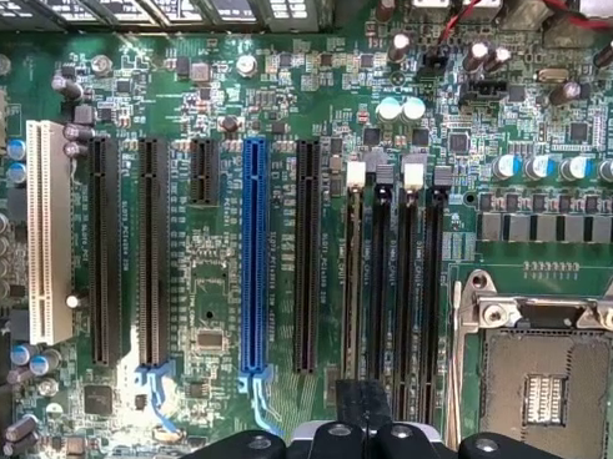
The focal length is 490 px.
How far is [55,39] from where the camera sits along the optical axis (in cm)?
19.8

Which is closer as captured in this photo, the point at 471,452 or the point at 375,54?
the point at 471,452

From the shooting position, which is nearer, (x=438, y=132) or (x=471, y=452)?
(x=471, y=452)

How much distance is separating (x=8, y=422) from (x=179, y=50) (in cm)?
16.7

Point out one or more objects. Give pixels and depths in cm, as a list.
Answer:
- square CPU socket (544,388): 18.7 cm
- motherboard (221,112): 19.5 cm

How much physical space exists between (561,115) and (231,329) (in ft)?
0.50

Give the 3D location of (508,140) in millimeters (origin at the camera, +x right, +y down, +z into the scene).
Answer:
(78, -34, 188)

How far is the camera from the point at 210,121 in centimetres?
19.5

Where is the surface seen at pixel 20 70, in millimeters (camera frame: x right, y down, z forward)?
(-113, -63, 199)

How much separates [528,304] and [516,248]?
0.02 meters

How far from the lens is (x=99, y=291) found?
19.1cm

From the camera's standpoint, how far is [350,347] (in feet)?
0.62

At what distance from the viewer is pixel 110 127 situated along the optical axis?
0.20 metres

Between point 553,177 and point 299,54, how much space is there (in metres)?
0.11

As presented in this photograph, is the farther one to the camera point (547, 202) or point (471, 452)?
point (547, 202)

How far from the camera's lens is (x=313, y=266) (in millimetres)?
188

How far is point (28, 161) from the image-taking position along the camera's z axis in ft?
0.61

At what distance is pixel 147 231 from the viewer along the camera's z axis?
19.1 cm
